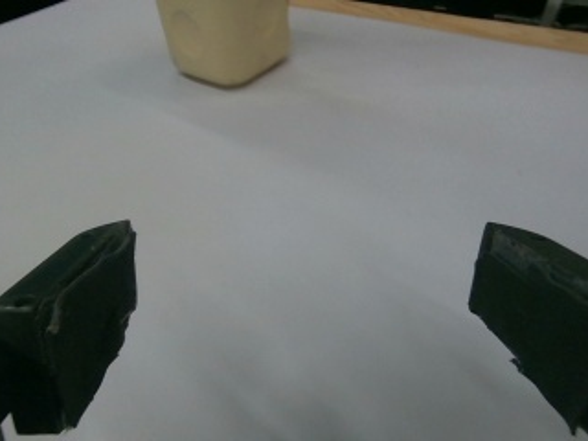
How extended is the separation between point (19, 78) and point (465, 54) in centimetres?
39.4

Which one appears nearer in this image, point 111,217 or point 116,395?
point 116,395

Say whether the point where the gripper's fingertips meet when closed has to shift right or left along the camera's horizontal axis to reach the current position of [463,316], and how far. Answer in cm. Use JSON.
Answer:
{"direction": "right", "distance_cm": 6.7}

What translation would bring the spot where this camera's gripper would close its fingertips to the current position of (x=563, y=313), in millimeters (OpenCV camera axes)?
(46, 7, -41)

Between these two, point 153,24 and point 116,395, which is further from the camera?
point 153,24

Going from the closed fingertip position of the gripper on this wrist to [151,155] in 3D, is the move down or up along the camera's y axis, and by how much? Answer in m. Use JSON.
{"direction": "up", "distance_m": 0.051}

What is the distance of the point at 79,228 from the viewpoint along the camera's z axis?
208mm

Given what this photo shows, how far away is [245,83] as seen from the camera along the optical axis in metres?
0.313

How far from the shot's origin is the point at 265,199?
0.217 meters

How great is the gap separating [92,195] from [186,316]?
110mm

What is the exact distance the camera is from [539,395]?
14.1cm

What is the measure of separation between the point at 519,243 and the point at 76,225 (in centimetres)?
20.9

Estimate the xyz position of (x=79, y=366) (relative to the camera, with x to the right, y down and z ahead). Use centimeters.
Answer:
(-3.7, 2.5, 6.6)

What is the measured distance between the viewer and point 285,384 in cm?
14.6

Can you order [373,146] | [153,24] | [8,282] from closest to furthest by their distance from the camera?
1. [8,282]
2. [373,146]
3. [153,24]

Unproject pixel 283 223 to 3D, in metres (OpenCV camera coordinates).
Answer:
(-0.006, 0.001, 0.204)

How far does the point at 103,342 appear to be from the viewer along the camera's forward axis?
0.243ft

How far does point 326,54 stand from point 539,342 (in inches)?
12.23

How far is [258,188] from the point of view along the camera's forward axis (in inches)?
8.83

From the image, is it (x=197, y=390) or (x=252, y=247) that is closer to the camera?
(x=197, y=390)

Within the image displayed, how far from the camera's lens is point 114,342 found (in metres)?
0.079

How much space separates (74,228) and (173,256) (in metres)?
0.064

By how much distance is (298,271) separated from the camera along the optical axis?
0.182 m

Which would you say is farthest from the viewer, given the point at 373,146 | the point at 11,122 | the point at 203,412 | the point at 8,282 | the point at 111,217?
the point at 11,122

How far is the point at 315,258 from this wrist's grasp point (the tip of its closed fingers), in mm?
76

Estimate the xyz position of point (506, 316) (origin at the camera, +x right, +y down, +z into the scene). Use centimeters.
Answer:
(4.3, 2.0, 8.5)

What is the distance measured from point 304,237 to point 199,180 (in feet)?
0.251
